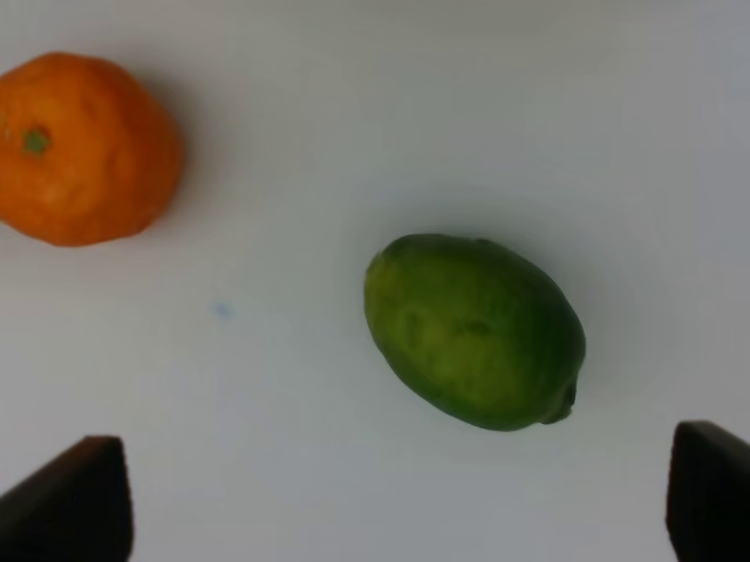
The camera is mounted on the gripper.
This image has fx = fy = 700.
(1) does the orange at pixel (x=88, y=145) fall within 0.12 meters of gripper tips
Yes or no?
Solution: no
